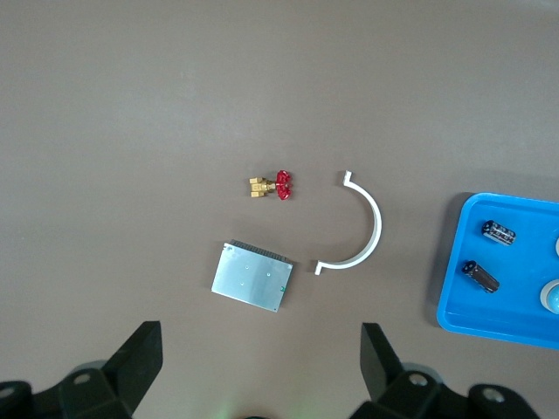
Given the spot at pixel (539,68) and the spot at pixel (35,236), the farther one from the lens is the spot at pixel (35,236).
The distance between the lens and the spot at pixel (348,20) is 574 mm.
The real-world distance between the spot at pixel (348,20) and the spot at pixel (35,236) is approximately 723 mm.
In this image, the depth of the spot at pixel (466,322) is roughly 633 mm.
